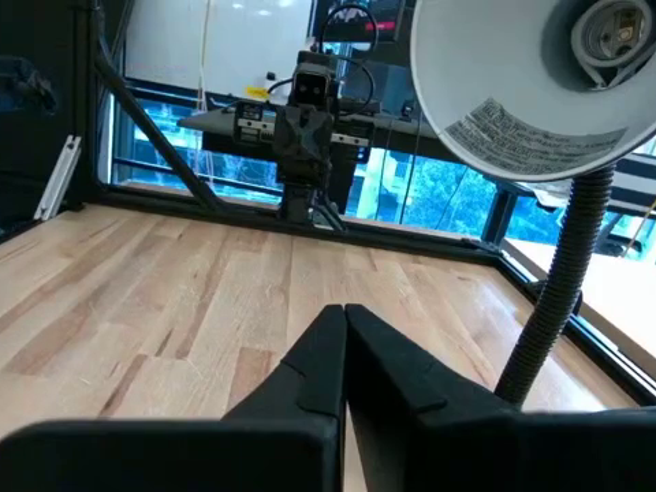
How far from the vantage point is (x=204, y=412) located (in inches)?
12.98

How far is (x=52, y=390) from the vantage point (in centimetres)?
31.7

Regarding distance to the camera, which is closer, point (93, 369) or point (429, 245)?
point (93, 369)

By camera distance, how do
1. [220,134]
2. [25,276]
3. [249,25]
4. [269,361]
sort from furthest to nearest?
1. [249,25]
2. [220,134]
3. [25,276]
4. [269,361]

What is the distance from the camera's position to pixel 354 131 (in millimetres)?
586

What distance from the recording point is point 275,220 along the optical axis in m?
0.766

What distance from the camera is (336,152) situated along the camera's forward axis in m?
0.605

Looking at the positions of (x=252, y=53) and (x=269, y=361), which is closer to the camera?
(x=269, y=361)

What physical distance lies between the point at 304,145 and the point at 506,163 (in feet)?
1.195

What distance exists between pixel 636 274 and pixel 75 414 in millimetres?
1149

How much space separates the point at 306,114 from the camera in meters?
0.554

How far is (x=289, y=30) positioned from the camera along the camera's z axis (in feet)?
9.646

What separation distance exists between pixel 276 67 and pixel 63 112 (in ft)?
8.282

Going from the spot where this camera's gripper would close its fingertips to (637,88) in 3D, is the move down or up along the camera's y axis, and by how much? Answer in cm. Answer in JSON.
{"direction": "up", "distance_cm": 9.1}

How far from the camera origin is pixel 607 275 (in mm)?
988

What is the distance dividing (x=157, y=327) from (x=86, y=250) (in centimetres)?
20.5

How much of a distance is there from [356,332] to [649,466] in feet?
0.181

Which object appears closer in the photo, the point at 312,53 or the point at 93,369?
the point at 93,369

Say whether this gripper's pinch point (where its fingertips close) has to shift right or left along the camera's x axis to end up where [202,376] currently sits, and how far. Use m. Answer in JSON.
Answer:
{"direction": "left", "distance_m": 0.110}

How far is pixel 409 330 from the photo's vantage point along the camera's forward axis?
52.0 centimetres

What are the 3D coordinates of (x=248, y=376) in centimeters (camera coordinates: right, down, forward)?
(-7.0, 11.3, 37.9)

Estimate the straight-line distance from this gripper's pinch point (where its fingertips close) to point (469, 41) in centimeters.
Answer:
20.0

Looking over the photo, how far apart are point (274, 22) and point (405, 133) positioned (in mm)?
2289

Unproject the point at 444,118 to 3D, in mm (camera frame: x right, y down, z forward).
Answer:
(61, -67, 236)

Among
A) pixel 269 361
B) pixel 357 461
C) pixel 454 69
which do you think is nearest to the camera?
pixel 454 69

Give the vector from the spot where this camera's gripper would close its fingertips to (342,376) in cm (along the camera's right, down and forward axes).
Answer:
(-0.2, 0.1, -4.0)

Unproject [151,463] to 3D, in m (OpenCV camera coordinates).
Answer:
(-0.014, 0.017, 0.034)
